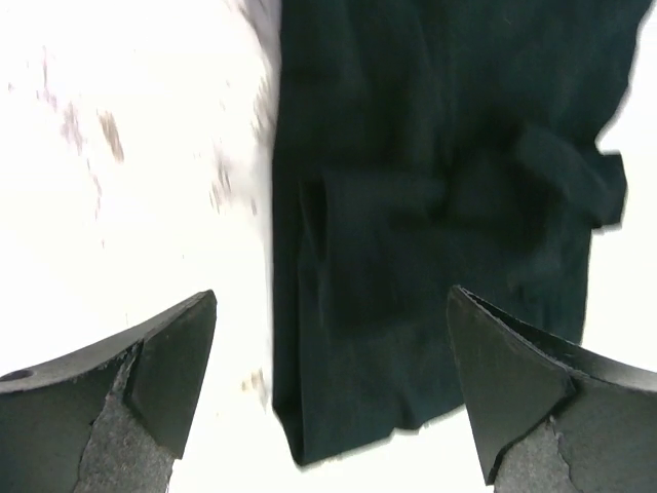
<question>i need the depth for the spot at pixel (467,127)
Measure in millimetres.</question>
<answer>220 mm</answer>
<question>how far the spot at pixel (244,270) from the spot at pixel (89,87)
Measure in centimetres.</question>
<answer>9.8 cm</answer>
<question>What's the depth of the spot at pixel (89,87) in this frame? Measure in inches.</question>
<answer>5.9 in</answer>
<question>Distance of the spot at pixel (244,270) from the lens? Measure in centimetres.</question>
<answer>19.6 cm</answer>
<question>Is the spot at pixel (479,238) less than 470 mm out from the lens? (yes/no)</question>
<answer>Yes</answer>
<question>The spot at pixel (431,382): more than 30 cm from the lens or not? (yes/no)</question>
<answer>No</answer>
